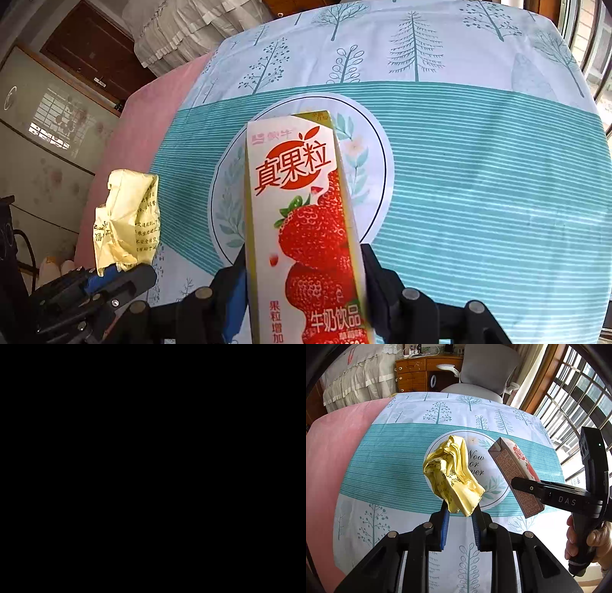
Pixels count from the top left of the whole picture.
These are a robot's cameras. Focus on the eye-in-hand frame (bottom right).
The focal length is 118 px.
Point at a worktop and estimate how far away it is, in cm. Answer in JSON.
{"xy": [386, 462], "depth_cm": 22.7}
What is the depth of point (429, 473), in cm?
9.6
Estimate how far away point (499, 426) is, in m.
0.327
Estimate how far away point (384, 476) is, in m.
0.213
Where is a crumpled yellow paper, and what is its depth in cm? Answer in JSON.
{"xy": [453, 472], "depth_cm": 8.9}
